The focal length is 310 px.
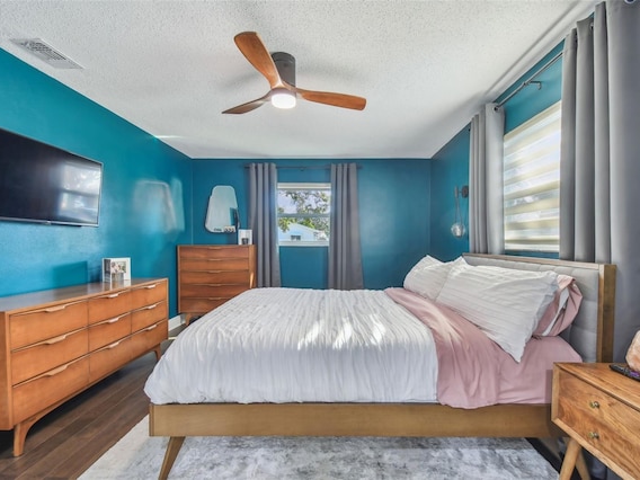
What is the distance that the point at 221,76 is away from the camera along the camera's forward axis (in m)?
2.36

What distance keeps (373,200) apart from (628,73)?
11.3 ft

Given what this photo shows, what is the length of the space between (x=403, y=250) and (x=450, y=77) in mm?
2819

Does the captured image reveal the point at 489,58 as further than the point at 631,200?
Yes

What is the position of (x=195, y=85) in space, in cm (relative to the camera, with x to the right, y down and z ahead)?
(-100, -125, 251)

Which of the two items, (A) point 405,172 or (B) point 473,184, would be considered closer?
(B) point 473,184

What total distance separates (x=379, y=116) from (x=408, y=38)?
46.9 inches

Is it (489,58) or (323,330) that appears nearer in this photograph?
(323,330)

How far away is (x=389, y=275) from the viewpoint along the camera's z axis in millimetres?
4728

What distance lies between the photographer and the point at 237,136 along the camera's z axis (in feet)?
12.3

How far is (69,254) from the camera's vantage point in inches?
103

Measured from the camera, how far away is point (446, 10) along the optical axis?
1630mm

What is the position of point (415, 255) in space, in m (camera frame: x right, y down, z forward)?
(1.49, 0.23, 4.68)

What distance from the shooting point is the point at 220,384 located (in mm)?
1467

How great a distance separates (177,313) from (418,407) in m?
3.69

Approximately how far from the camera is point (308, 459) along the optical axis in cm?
160

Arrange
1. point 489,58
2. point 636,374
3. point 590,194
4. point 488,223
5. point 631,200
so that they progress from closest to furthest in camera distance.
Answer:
point 636,374 → point 631,200 → point 590,194 → point 489,58 → point 488,223

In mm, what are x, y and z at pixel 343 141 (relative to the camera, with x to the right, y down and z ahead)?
(301, -1250, 3859)

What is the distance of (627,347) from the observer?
4.42 feet

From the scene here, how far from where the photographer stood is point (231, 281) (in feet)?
13.7

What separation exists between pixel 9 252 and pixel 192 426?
5.85 ft

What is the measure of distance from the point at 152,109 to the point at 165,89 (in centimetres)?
53

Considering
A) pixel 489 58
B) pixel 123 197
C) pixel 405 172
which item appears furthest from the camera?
pixel 405 172
